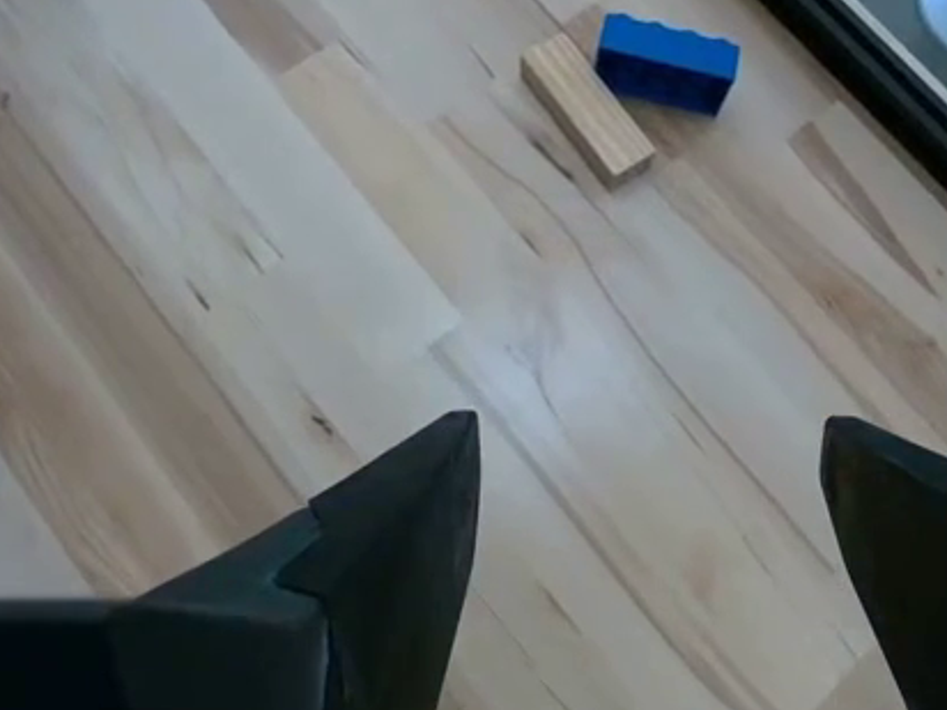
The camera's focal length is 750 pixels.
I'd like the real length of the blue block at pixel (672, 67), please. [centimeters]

6.3 centimetres.

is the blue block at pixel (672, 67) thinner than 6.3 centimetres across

Yes.

